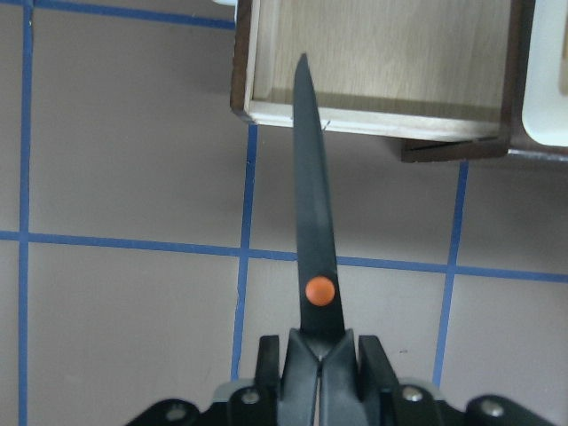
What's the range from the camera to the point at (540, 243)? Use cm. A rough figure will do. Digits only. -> 48
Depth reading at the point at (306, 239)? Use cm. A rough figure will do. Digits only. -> 15
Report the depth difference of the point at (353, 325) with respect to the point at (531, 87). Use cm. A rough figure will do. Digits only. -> 24
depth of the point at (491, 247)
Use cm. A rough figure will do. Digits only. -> 47
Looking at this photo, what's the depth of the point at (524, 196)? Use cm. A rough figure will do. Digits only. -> 47
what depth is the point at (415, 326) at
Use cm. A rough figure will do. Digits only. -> 48
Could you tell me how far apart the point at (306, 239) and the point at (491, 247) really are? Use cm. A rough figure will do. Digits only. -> 40
